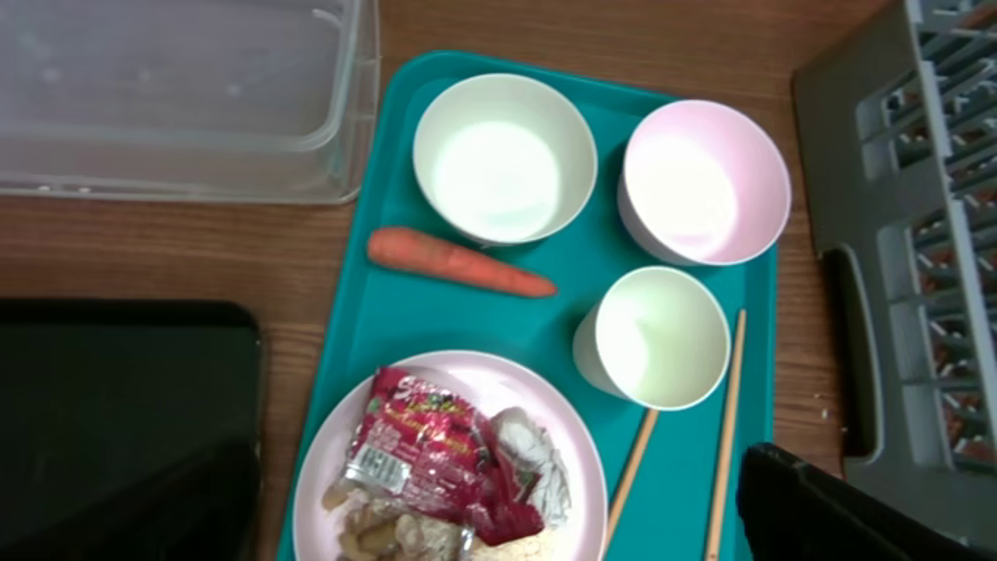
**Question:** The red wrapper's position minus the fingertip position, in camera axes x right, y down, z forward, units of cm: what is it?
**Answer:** (-4.2, 7.1, 20.6)

